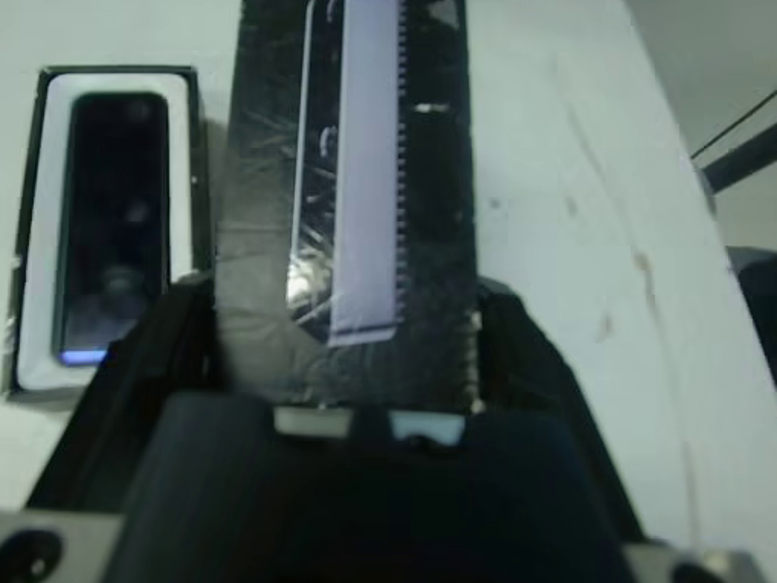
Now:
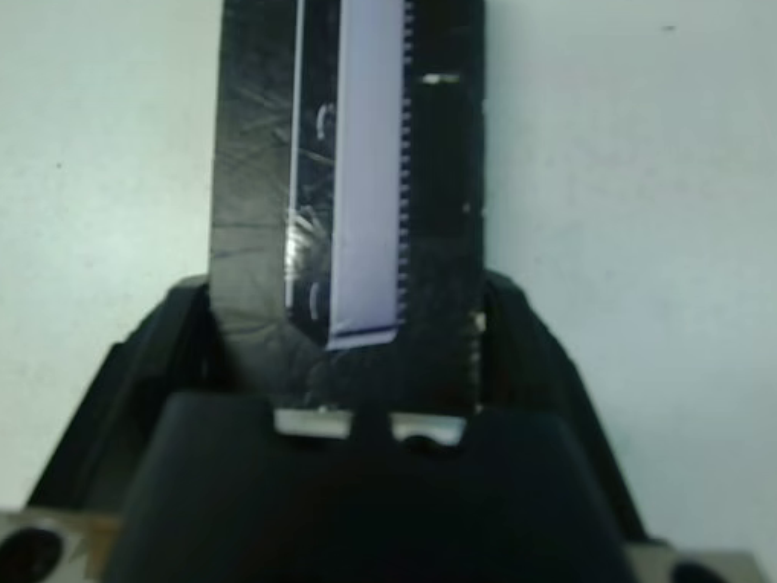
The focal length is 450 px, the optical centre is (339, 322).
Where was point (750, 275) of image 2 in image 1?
[506, 275]
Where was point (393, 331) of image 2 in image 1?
moved
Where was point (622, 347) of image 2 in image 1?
hidden
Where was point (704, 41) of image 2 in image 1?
hidden
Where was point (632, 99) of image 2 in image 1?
hidden
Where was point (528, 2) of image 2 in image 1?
hidden
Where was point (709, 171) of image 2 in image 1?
hidden
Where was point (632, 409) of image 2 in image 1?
hidden
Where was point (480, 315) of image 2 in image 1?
on the gripper
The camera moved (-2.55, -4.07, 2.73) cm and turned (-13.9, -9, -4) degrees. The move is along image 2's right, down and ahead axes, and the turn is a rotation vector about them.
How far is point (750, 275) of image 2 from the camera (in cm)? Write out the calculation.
Same point in image 1: (506, 275)
Lens distortion: small
Corrected for the turn = (506, 275) rotated by (13.9, 9, 4) degrees = (613, 167)
Shift in x = 613 - 750 = -137 px
Pixels from centre = 613 - 339 = 274 px
Depth = (focal length · move right - pixels from centre · move ahead) / shift = (450 · (-2.55) - 274 · 2.73) / (-137) = (-1147.5 - 748.02) / (-137) = -1895.52 / (-137) = 13.8 cm
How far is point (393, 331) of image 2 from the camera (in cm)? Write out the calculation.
Same point in image 1: it moved, so can't triangulate
Depth by eye ≈ 9.3 cm
